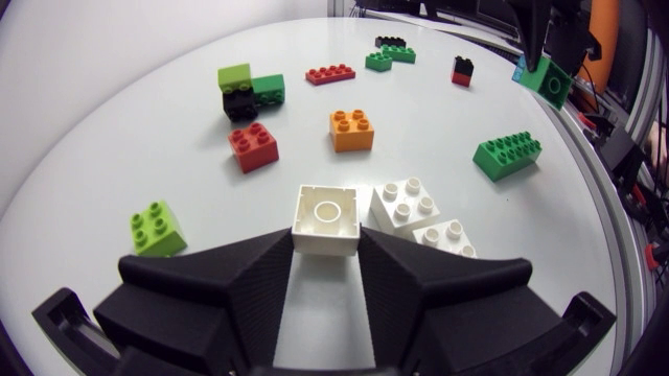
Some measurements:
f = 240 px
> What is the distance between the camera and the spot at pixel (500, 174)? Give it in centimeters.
approximately 16.1 cm
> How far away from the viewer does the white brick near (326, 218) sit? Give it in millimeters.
approximately 119 mm
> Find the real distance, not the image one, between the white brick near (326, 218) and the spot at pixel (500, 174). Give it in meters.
approximately 0.156 m
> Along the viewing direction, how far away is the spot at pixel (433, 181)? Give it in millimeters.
approximately 169 mm
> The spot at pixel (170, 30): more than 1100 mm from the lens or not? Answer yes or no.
no
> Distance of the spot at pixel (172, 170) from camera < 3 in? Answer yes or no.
no
